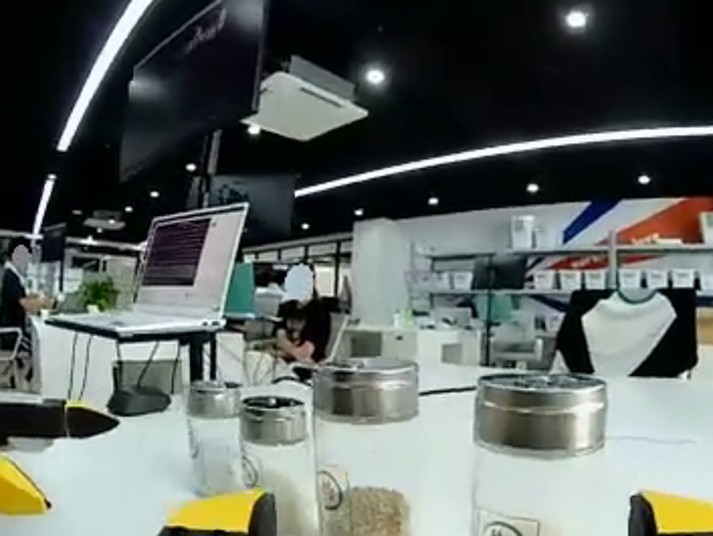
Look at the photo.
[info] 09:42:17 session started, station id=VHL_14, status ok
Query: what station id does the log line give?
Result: VHL_14
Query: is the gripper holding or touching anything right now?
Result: it doesn't look like it's holding anything.
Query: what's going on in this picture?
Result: it's a wide-angle view of an office with a dark ceiling, showing metal-lidded jars on a white table, an open laptop, people sitting in the background and shelves along the far wall.
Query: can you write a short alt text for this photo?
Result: Glass jars with metal lids stand on a white table in a busy open office.
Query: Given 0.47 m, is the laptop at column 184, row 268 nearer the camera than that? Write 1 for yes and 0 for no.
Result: 0
